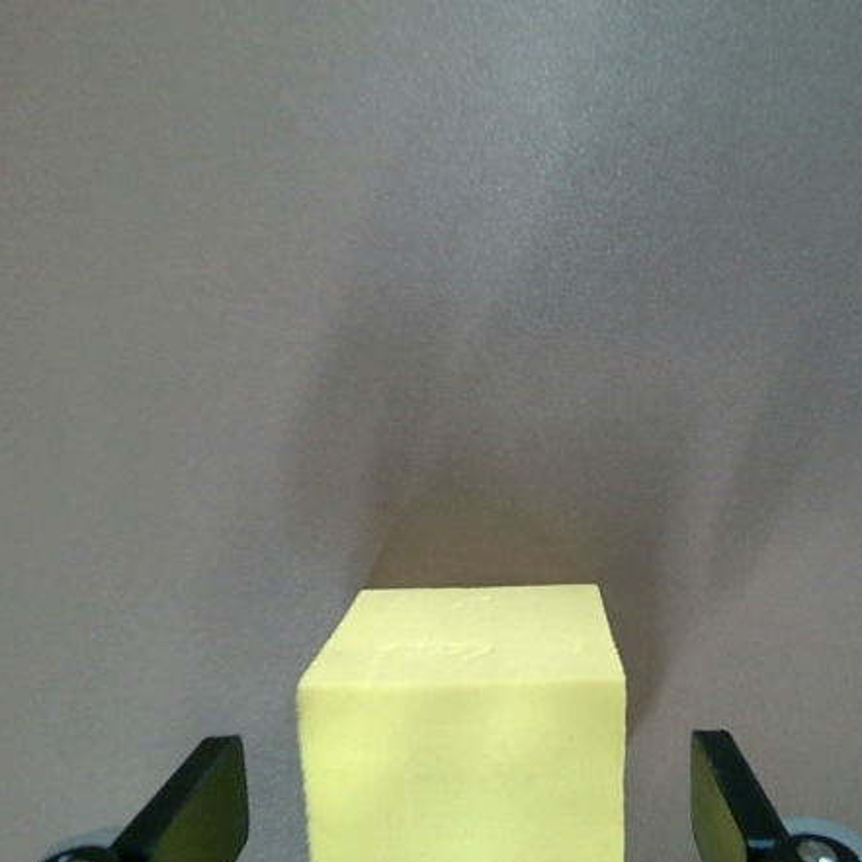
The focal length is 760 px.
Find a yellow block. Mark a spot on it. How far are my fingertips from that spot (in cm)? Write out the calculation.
Where the fingertips would meet: at (468, 747), depth ~ 16.4 cm
Yellow block: at (464, 737), depth ~ 14.4 cm
Forward = object depth - fingertip depth = 14.4 - 16.4 = -2.0 cm
Right of the fingertips ~ 0.0 cm
Down from the fingertips ~ -0.9 cm
Total distance = sqrt(forward**2 + right**2 + down**2) = sqrt((-2.0)**2 + 0.0**2 + (-0.9)**2) = 2.2 cm
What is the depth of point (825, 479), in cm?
19.3
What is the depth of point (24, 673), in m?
0.202
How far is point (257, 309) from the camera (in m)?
0.187
